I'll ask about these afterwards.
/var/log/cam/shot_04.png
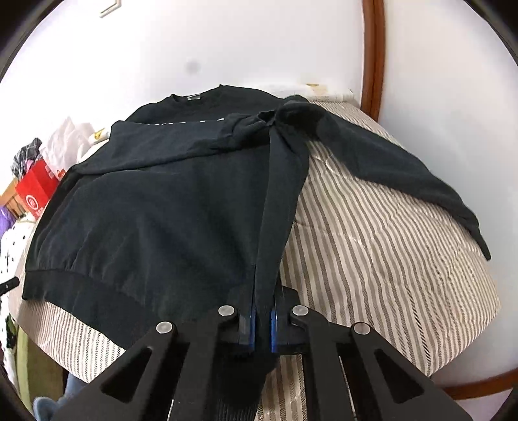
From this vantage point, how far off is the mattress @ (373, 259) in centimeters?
17.8 cm.
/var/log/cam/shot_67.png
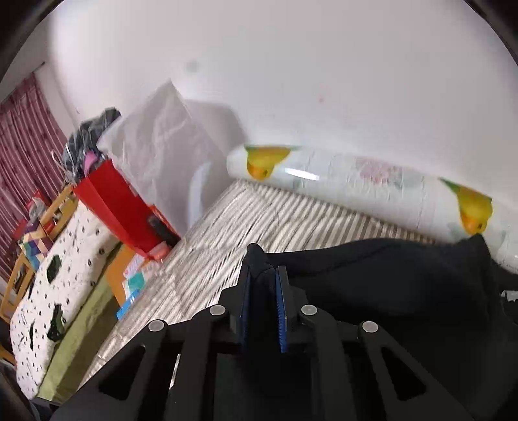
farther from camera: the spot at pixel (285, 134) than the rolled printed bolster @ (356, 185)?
Yes.
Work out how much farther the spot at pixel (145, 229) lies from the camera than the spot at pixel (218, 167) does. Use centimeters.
11.9 cm.
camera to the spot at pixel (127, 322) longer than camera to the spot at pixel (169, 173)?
No.
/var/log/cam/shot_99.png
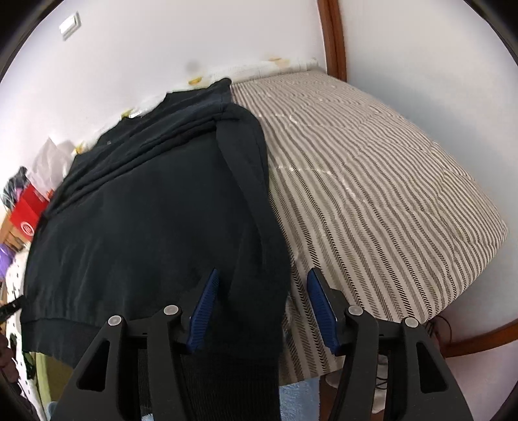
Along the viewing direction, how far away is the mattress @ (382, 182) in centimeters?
16.5 cm.
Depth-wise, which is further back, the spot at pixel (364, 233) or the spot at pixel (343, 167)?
The spot at pixel (343, 167).
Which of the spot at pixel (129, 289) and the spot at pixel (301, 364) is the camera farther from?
The spot at pixel (129, 289).
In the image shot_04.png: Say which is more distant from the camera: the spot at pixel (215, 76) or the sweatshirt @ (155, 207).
The spot at pixel (215, 76).
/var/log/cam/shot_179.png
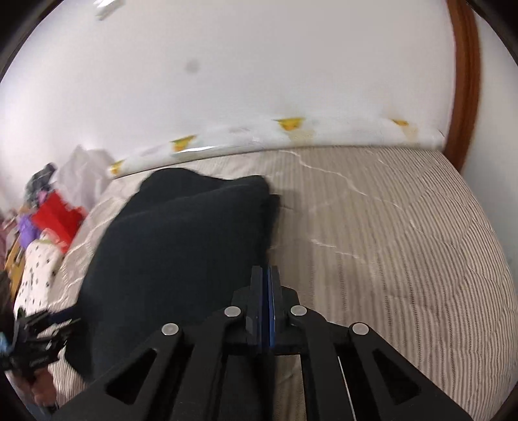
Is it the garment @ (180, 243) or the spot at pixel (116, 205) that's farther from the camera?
The spot at pixel (116, 205).
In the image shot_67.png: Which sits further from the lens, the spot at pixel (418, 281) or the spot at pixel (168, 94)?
The spot at pixel (168, 94).
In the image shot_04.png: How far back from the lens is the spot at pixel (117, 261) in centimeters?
16.1 cm.
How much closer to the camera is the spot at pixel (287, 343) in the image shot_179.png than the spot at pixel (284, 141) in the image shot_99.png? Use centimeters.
16.4 cm.
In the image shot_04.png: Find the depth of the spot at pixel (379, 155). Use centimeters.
24.9 cm.
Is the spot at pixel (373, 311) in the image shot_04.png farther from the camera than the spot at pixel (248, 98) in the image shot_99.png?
No.
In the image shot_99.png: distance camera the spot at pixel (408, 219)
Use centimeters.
13.8 cm.
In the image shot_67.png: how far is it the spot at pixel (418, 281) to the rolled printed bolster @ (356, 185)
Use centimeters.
10.6 cm.
